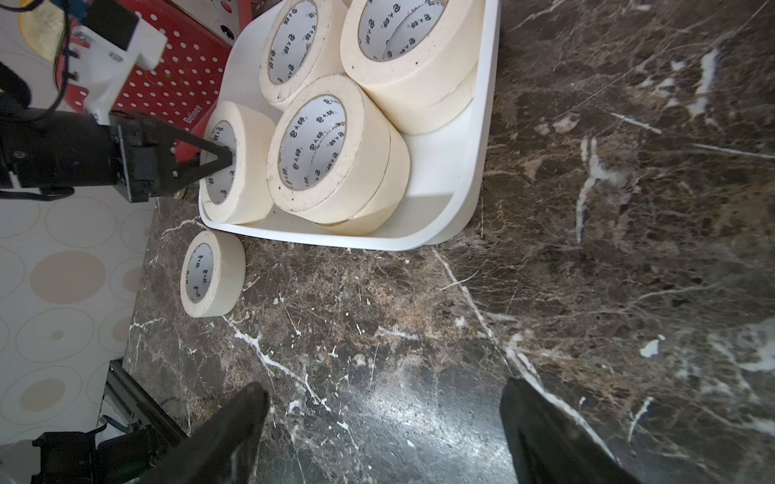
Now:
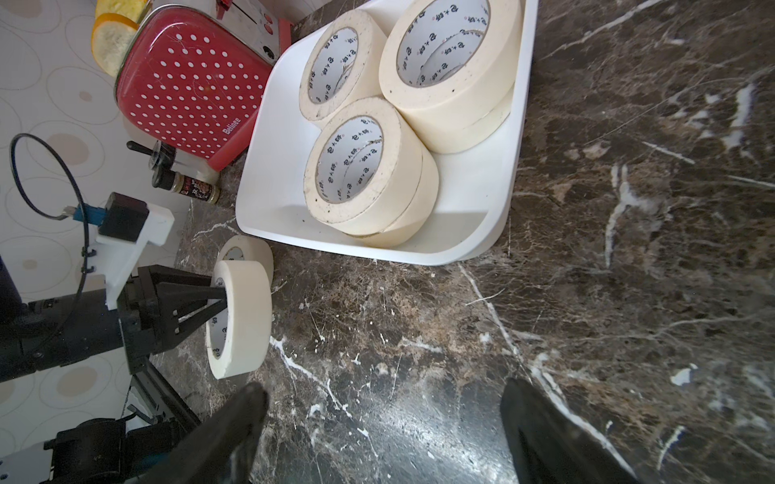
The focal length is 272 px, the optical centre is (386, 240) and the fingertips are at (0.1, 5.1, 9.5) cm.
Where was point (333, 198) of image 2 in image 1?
[298, 185]
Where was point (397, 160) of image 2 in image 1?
[361, 140]
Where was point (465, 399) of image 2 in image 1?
[442, 385]
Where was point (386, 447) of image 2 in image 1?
[366, 438]
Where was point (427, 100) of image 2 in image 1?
[390, 74]
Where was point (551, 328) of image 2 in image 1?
[524, 308]
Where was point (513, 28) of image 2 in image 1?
out of view
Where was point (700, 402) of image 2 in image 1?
[667, 372]
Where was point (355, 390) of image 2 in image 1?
[334, 383]
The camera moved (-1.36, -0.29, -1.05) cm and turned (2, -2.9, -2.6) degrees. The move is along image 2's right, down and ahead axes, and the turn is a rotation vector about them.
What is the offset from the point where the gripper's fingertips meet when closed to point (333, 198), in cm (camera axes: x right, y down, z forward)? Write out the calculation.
Same point in image 1: (298, 185)
Lens distortion: small
Without the rotation = (298, 185) rotated by (-2, 2.9, 2.6) degrees = (316, 192)
Disparity in x = 316 − 333 = -17 px
Pixels from centre = 316 − 386 = -70 px
Depth = (focal length × move right − pixels from centre × move ahead) / disparity = (272 × (-1.36) − (-70) × (-1.05)) / (-17) = (-369.92 − 73.5) / (-17) = -443.42 / (-17) = 26.1 cm
Right of the camera ≈ -5.0 cm
Down from the camera ≈ -3.7 cm
From the fingertips = (right, down, depth) − fingertips = (-5.0, -3.7, 26.1) − (0.1, 5.1, 9.5) = (-5.1, -8.8, 16.6) cm
Would closing now pinch that exact spot? no
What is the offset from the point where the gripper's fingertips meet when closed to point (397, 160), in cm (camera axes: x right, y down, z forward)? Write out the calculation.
Same point in image 1: (361, 140)
Lens distortion: small
Without the rotation = (361, 140) rotated by (-2, 2.9, 2.6) degrees = (379, 150)
Disparity in x = 379 − 397 = -18 px
Pixels from centre = 379 − 386 = -7 px
Depth = (focal length × move right − pixels from centre × move ahead) / disparity = (272 × (-1.36) − (-7) × (-1.05)) / (-18) = (-369.92 − 7.35) / (-18) = -377.27 / (-18) = 21.0 cm
Right of the camera ≈ 0.9 cm
Down from the camera ≈ -5.8 cm
From the fingertips = (right, down, depth) − fingertips = (0.9, -5.8, 21.0) − (0.1, 5.1, 9.5) = (0.8, -10.9, 11.5) cm
Would closing now pinch that exact spot? no
